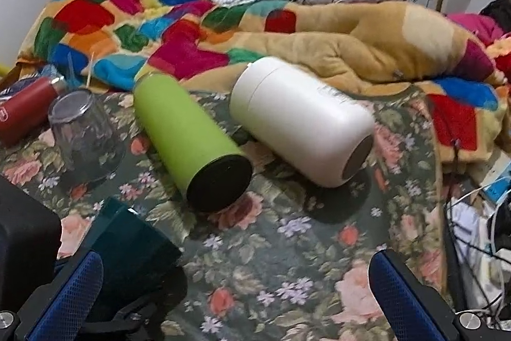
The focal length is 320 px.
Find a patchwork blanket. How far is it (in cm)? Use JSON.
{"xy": [109, 26], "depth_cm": 72.6}
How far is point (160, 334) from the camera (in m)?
0.211
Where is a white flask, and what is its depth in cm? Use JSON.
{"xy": [304, 119], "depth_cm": 25.7}
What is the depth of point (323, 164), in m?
0.253
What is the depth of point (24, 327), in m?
0.067
